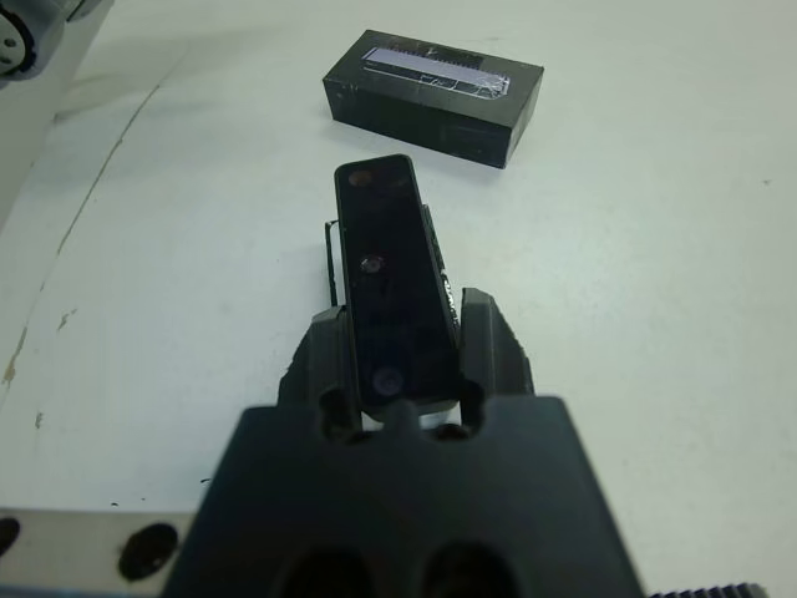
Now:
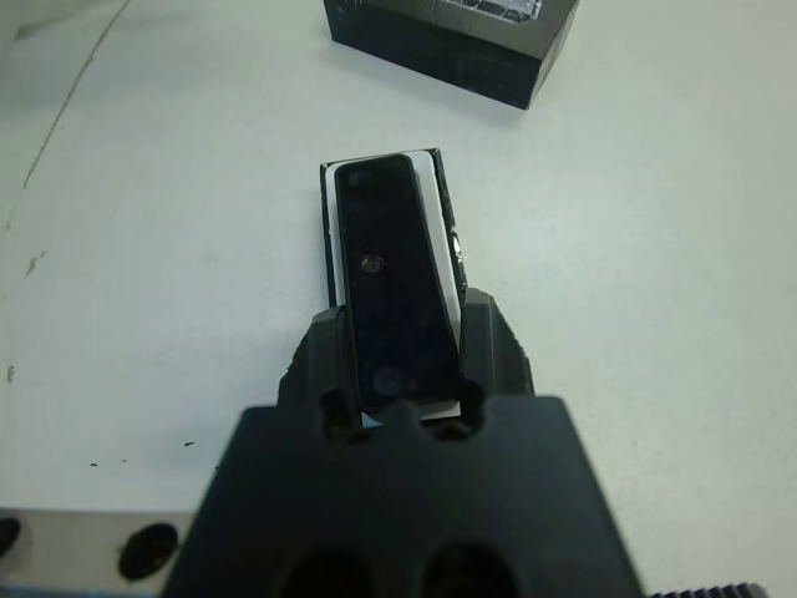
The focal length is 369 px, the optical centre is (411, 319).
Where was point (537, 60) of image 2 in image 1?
[508, 128]
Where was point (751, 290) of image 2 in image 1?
[722, 314]
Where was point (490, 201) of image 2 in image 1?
[475, 247]
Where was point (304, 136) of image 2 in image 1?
[309, 200]
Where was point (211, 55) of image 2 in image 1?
[228, 136]
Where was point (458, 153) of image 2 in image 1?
[445, 208]
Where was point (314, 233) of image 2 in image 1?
[319, 282]
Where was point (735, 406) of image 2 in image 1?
[719, 423]
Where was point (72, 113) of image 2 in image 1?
[104, 188]
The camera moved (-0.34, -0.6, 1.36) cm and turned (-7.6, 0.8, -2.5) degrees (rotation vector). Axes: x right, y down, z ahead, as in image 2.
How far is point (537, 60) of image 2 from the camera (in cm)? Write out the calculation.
In image 1: (508, 128)
Lens distortion: small
With the camera's turn undone = (508, 128) rotated by (7.6, -0.8, 2.5) degrees = (520, 67)
Disparity in x = 520 − 537 = -17 px
Pixels from centre = 520 − 411 = 109 px
Depth = (focal length × move right − pixels from centre × move ahead) ÷ disparity = (369 × (-0.34) − 109 × 1.36) ÷ (-17) = (-125.46 − 148.24) ÷ (-17) = -273.7 ÷ (-17) = 16.1 cm
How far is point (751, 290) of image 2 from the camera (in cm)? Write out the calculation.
In image 1: (722, 314)
Lens distortion: small
With the camera's turn undone = (722, 314) rotated by (7.6, -0.8, 2.5) degrees = (717, 279)
Disparity in x = 717 − 751 = -34 px
Pixels from centre = 717 − 411 = 306 px
Depth = (focal length × move right − pixels from centre × move ahead) ÷ disparity = (369 × (-0.34) − 306 × 1.36) ÷ (-34) = (-125.46 − 416.16) ÷ (-34) = -541.62 ÷ (-34) = 15.9 cm
